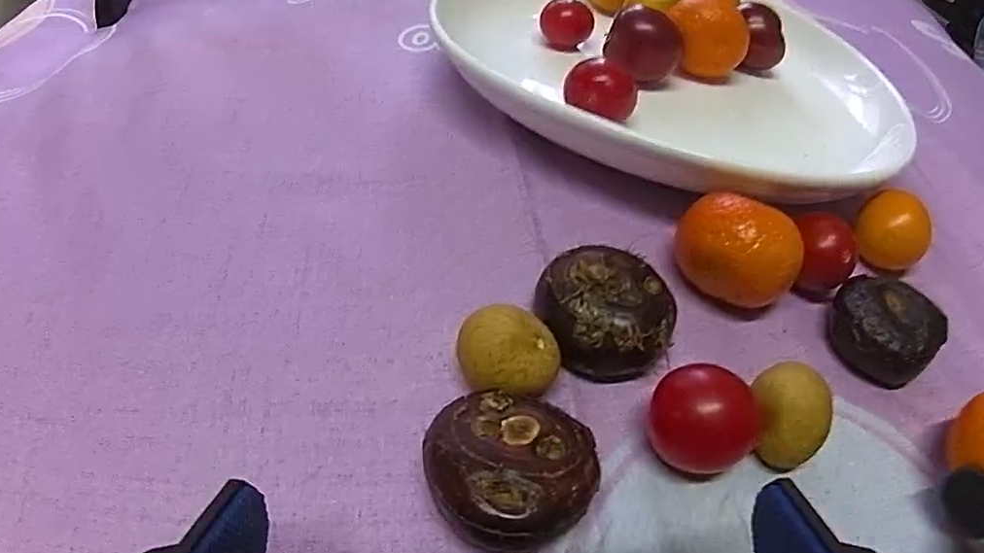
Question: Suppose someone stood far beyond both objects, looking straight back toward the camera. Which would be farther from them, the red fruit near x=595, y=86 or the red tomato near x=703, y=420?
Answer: the red tomato

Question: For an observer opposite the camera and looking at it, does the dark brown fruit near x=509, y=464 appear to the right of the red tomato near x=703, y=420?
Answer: yes

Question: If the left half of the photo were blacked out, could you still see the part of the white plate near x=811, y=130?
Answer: yes

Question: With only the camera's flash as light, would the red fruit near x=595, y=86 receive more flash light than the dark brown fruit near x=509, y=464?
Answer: no

